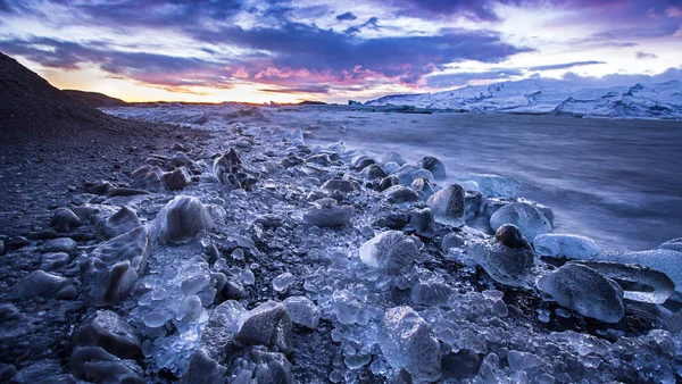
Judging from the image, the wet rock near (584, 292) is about 0.3 meters long.
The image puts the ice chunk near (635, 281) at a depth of 1.6 meters.
